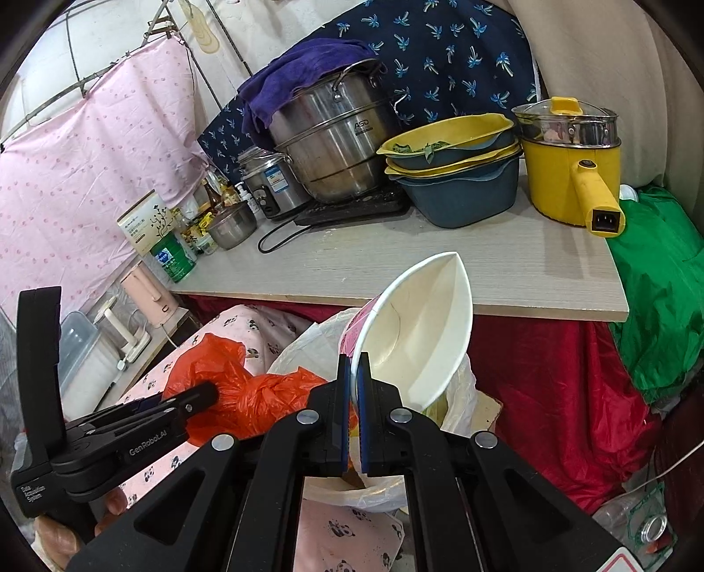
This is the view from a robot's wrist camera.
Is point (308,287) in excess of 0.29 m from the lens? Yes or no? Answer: yes
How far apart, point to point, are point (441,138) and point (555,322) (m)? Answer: 0.386 m
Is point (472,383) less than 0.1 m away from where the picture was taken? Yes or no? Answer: no
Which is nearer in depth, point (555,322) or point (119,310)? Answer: point (555,322)
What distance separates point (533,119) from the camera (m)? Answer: 0.244 m
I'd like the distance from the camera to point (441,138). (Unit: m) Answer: 0.444 m
